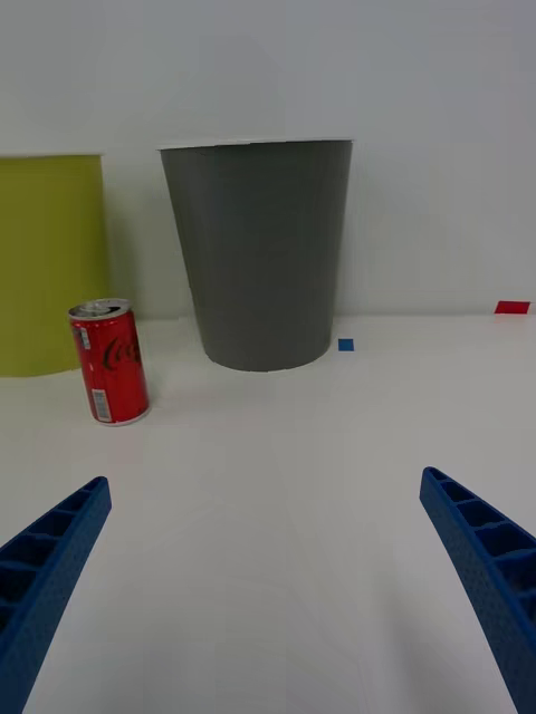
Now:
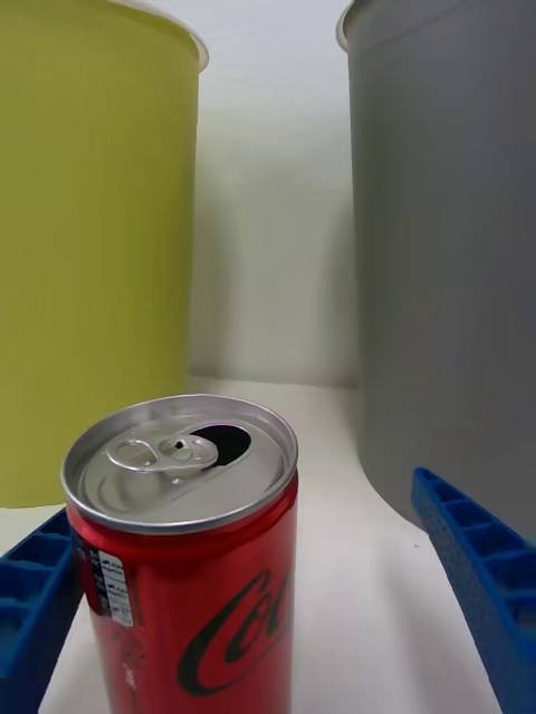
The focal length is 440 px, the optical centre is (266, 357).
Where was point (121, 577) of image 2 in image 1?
[86, 334]
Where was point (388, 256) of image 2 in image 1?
[185, 246]
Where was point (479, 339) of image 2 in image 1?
[216, 277]
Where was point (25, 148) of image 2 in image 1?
[29, 214]
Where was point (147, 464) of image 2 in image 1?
[91, 313]
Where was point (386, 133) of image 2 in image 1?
[175, 199]
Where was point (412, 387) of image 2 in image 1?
[203, 300]
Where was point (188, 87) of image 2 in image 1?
[95, 174]
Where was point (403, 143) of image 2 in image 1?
[179, 204]
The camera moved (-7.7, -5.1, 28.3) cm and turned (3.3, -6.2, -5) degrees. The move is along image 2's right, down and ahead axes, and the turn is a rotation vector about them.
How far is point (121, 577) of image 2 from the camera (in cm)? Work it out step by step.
Same point in image 1: (86, 334)
Lens distortion: small
Without the rotation = (86, 334) rotated by (-3.3, 6.2, 5) degrees = (141, 347)
Parallax in y = 347 - 577 = -230 px
Pixels from centre = 347 - 357 = -10 px
Depth = (focal length * move down - pixels from centre * move ahead) / parallax = (440 * (-5.1) - (-10) * 28.3) / (-230) = (-2244 - (-283)) / (-230) = -1961 / (-230) = 8.5 cm
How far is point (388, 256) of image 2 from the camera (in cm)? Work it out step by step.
Same point in image 1: (185, 246)
Lens distortion: small
Without the rotation = (185, 246) rotated by (-3.3, 6.2, 5) degrees = (243, 269)
Parallax in x = 243 - 388 = -145 px
Pixels from centre = 243 - 266 = -23 px
Depth = (focal length * move right - pixels from centre * move ahead) / parallax = (440 * (-7.7) - (-23) * 28.3) / (-145) = (-3388 - (-650.9)) / (-145) = -2737.1 / (-145) = 18.9 cm
